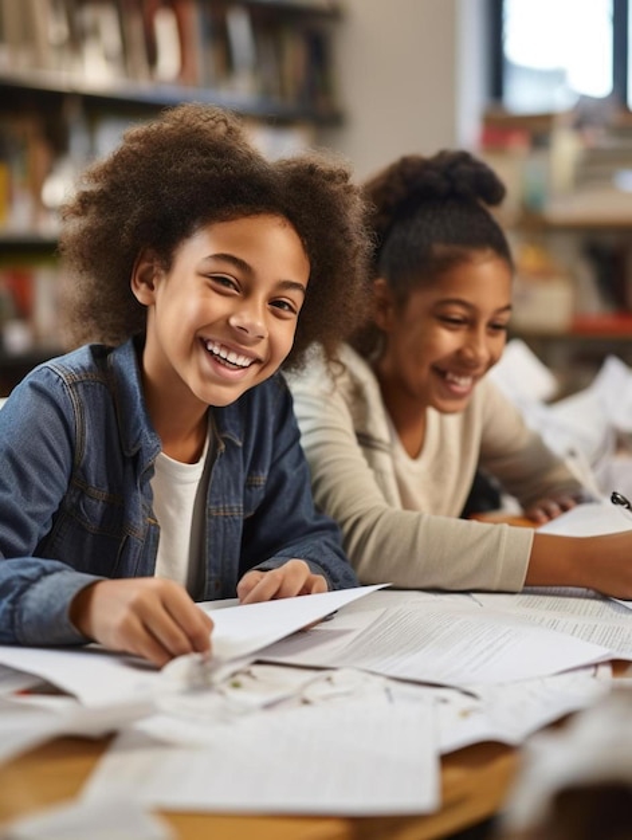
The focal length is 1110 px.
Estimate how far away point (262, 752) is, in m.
0.643
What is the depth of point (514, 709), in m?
0.761
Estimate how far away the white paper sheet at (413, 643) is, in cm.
89.3
